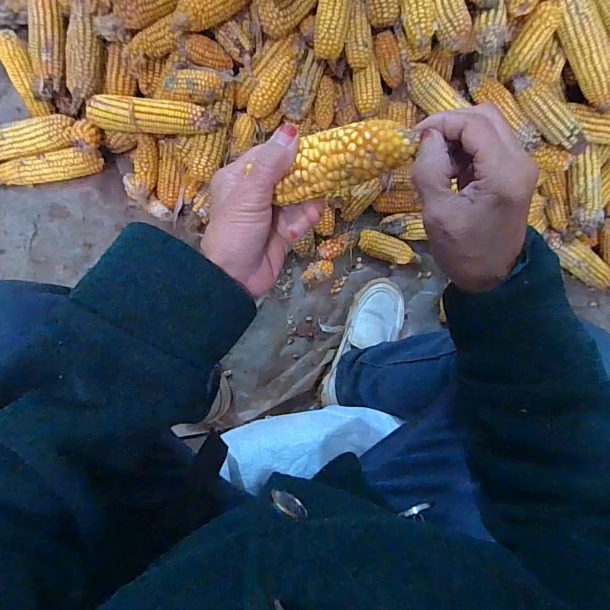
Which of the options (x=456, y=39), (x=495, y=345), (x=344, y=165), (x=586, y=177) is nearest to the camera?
(x=344, y=165)

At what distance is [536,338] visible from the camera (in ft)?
1.03

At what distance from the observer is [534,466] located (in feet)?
1.03

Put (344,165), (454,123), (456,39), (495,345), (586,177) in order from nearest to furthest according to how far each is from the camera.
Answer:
(454,123) < (344,165) < (495,345) < (456,39) < (586,177)

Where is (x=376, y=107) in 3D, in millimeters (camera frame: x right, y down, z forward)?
(113, -310, 627)

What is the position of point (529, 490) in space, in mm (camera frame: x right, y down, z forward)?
(165, 134, 315)

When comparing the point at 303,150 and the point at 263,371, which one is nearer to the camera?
the point at 303,150

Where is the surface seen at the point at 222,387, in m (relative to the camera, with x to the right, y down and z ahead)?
(-0.135, 0.133, 0.725)

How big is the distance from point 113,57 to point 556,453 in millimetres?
729

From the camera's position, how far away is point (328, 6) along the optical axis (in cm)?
54.4

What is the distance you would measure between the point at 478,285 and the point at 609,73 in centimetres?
54.0

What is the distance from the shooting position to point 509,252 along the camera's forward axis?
9.58 inches

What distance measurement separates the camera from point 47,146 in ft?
2.05

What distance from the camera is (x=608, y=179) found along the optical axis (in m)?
0.69

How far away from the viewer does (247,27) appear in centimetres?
60.5

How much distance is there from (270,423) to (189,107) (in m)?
0.45

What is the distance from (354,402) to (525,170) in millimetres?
444

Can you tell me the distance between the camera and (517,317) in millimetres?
320

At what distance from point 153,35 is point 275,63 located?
0.554 ft

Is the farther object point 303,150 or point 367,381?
point 367,381

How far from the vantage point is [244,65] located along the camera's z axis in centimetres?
60.1

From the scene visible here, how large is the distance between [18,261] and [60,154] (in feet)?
0.57

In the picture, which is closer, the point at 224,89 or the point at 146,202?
the point at 224,89
